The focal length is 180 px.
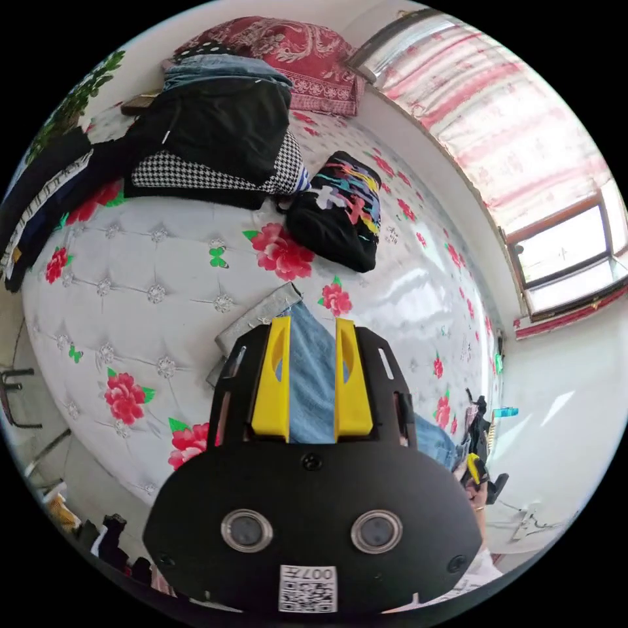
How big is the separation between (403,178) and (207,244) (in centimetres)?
149.3

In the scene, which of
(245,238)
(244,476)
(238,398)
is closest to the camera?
(244,476)

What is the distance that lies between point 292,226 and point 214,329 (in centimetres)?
30.0

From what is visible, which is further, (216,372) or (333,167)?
(333,167)

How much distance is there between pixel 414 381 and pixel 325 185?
67.7 centimetres

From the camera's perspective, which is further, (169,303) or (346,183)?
(346,183)

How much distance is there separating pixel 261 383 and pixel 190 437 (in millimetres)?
314

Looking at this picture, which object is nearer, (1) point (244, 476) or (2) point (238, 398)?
(1) point (244, 476)

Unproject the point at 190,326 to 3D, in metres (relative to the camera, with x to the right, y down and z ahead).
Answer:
(-0.229, 0.013, 0.292)

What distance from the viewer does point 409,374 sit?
53.6 centimetres

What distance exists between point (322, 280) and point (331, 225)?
0.139 meters

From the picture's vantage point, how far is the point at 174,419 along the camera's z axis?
0.236 m

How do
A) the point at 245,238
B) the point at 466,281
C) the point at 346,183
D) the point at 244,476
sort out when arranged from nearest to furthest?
the point at 244,476 < the point at 245,238 < the point at 346,183 < the point at 466,281

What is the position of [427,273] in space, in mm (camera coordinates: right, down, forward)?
(540, -221, 782)

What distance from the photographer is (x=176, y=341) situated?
0.273 metres

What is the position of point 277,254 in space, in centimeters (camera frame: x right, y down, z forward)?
(-9.1, -15.1, 41.4)

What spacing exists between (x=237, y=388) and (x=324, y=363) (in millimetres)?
339

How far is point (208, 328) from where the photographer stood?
0.307 m

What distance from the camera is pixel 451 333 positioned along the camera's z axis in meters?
0.780

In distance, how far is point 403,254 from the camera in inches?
27.69

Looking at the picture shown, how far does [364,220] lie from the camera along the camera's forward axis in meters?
0.488

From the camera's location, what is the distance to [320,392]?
1.227 ft

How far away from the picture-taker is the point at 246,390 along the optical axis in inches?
2.88
